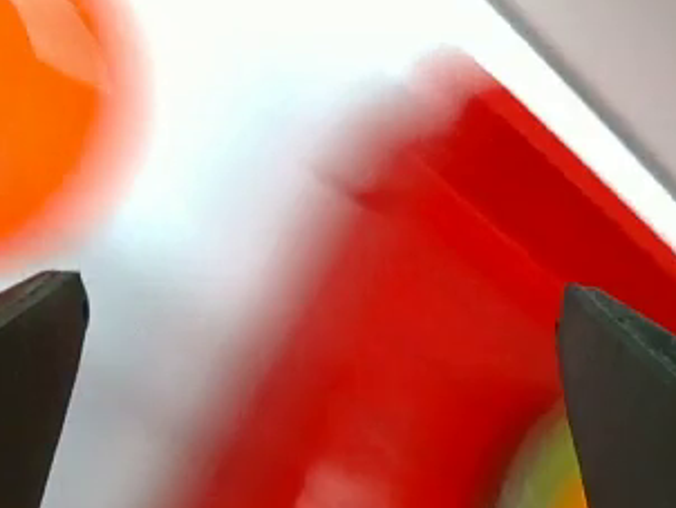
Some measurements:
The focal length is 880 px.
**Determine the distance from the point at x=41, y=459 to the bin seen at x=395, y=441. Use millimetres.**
Roughly 319 millimeters in a straight line.

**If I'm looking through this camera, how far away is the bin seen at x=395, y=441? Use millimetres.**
Somewhere near 441 millimeters.

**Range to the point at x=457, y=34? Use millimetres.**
It's roughly 459 millimeters from the lens.

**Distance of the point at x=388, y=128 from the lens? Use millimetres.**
I'd estimate 437 millimeters.

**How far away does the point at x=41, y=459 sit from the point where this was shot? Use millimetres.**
136 millimeters from the camera.

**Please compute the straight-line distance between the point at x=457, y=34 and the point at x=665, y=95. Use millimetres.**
My estimate is 124 millimeters.

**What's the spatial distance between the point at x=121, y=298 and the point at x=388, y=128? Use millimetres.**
It comes to 157 millimeters.

